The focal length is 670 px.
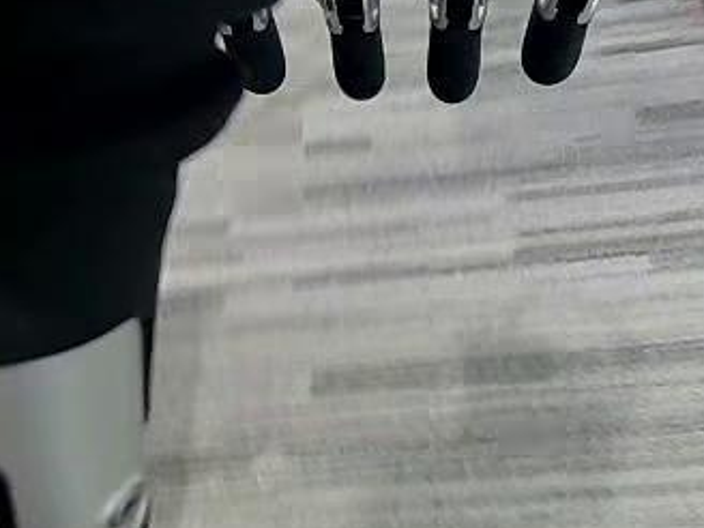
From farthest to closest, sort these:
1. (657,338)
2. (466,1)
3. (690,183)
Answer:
(690,183)
(657,338)
(466,1)

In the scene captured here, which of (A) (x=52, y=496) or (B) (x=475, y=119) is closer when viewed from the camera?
(A) (x=52, y=496)

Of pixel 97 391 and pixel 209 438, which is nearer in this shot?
pixel 97 391

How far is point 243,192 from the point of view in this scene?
81.7 centimetres

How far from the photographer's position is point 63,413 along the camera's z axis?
0.075 m

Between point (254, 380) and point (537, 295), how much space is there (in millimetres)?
301

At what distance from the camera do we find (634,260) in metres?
0.683

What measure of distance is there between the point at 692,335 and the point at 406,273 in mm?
289

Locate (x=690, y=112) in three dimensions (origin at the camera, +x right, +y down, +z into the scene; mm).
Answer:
(399, -179, 769)

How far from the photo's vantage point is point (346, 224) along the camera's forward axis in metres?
0.767

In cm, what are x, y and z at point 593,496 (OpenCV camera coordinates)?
(20.9, 20.1, 57.6)

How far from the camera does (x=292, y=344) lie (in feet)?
2.305

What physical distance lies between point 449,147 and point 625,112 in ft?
0.704

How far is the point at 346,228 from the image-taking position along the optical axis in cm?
76.5

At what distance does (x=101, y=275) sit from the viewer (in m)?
0.069

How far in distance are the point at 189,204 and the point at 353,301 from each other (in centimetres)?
24.8

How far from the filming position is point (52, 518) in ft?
0.266

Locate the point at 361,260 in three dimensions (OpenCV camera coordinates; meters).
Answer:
(0.011, -0.004, 0.739)

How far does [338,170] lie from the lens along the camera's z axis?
31.83 inches

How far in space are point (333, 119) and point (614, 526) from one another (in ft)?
1.823

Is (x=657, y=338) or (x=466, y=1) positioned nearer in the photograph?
(x=466, y=1)

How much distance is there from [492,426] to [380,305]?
0.169 metres

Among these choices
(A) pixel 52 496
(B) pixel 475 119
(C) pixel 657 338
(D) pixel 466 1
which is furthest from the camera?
(B) pixel 475 119
